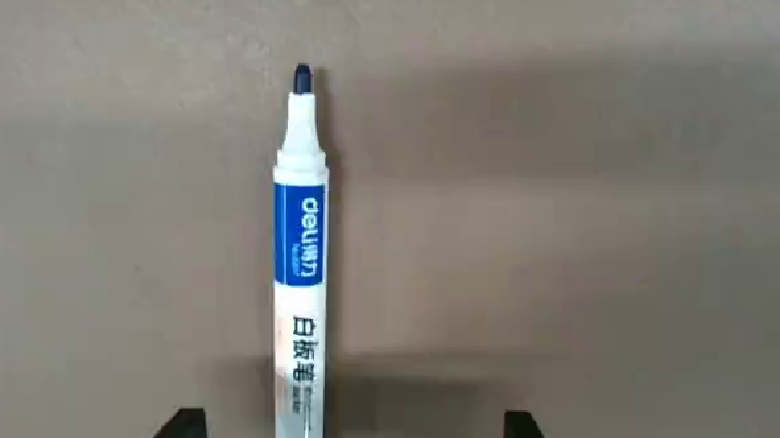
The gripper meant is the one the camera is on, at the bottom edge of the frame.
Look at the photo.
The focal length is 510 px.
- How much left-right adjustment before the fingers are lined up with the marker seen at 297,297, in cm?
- left by 1.6 centimetres
